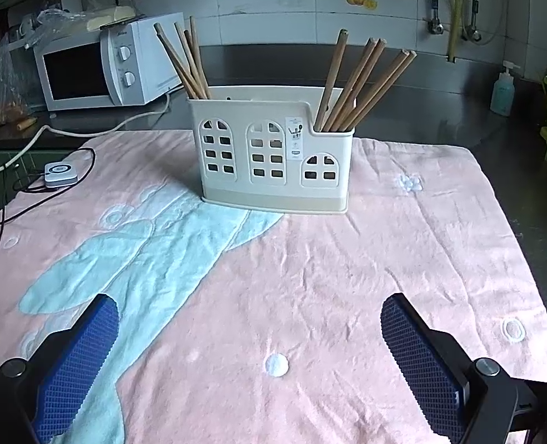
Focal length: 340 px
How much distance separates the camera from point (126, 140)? About 65.0 centimeters from the camera.
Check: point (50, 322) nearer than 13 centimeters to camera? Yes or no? No.
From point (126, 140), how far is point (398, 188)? Best guess: 53.1 centimeters.
